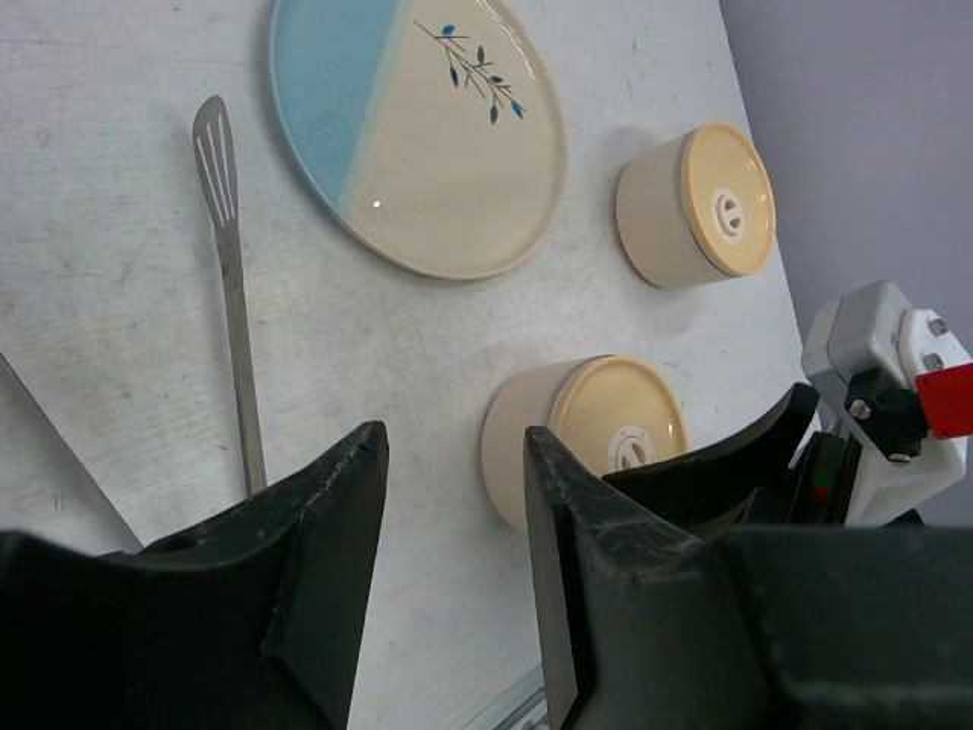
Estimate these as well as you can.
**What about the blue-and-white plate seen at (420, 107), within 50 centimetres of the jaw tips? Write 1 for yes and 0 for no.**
1

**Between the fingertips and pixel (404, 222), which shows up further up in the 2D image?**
pixel (404, 222)

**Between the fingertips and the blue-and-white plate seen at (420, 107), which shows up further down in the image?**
the fingertips

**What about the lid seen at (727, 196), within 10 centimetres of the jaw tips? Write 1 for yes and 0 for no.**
0

